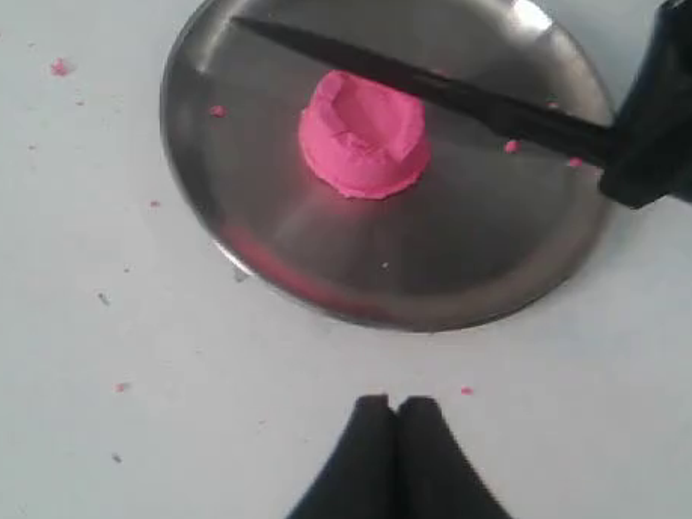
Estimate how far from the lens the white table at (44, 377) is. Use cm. 33.7 cm
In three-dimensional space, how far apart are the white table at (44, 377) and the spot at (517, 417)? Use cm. 21.7 cm
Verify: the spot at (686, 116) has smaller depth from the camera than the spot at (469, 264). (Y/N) Y
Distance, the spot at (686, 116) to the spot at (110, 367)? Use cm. 26.3 cm
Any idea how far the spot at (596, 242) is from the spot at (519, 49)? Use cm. 13.9 cm
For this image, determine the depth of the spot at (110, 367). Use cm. 34.3 cm
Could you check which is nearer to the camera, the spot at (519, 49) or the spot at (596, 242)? the spot at (596, 242)
